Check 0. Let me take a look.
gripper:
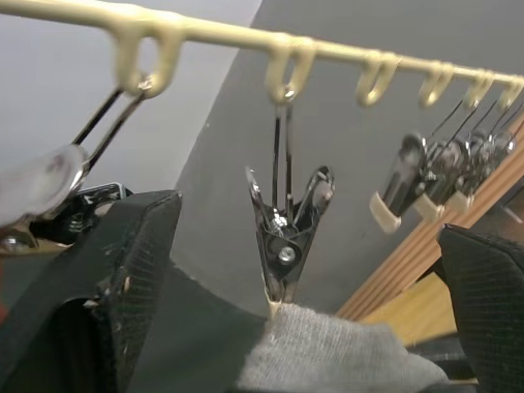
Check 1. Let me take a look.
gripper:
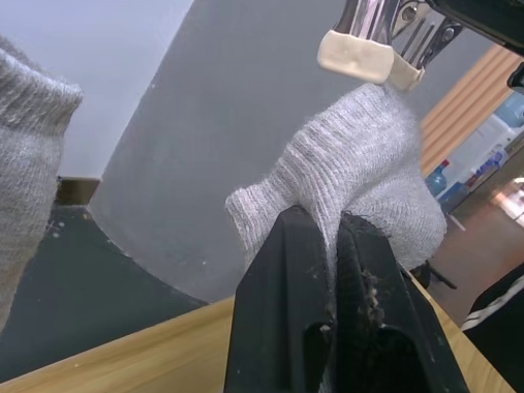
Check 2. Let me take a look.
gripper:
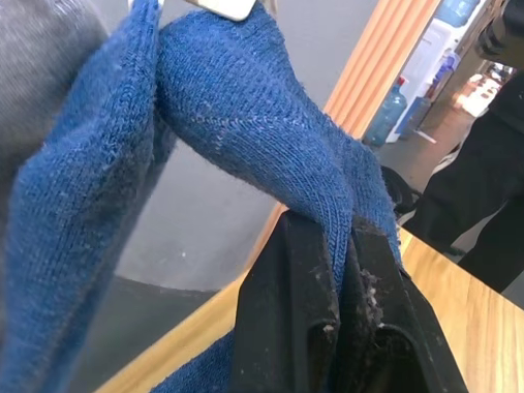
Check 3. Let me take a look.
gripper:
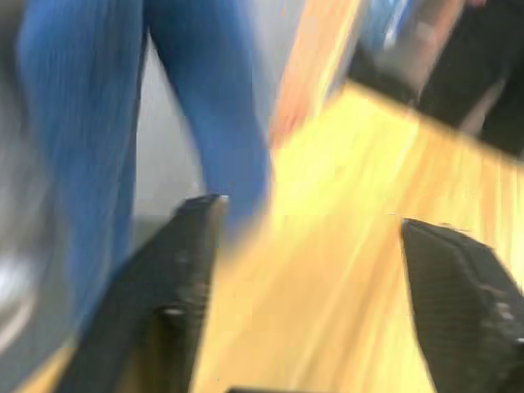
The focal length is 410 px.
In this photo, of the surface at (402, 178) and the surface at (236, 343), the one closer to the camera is the surface at (236, 343).
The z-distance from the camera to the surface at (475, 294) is 3 inches.
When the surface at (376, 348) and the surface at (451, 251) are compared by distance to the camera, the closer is the surface at (451, 251).
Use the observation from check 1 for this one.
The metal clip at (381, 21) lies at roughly 4 inches from the camera.
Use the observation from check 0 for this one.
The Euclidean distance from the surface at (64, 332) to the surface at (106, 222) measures 1 inch.
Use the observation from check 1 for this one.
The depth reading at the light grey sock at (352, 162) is 4 inches.
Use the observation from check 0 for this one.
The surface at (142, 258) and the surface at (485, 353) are 3 inches apart.
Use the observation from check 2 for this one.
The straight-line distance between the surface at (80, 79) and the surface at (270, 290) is 3 inches.
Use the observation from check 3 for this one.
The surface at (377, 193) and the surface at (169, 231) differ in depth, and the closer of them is the surface at (169, 231).
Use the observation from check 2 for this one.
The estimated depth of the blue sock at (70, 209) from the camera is 4 inches.
